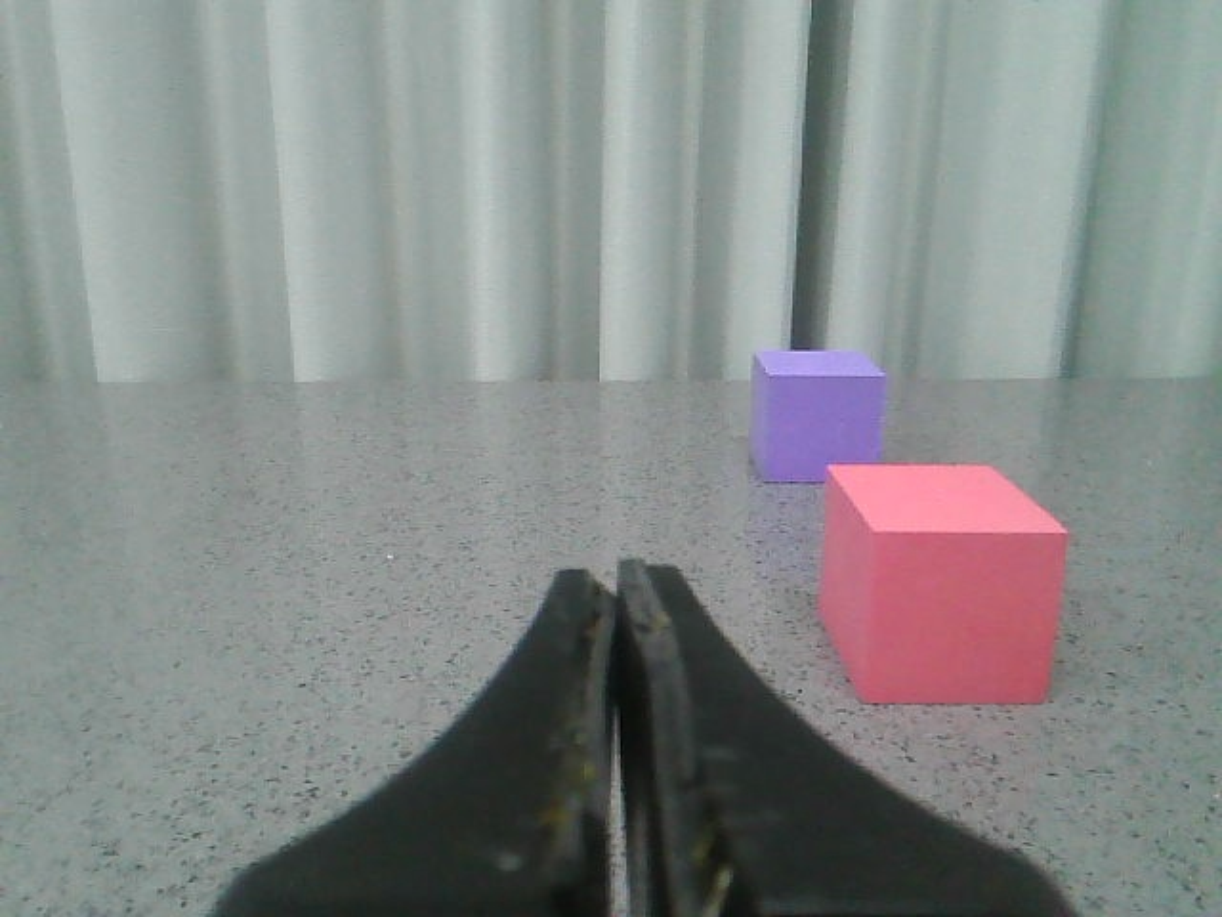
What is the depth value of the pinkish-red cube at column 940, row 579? Close to 290 mm.
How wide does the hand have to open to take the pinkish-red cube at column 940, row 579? That'd be about 83 mm.
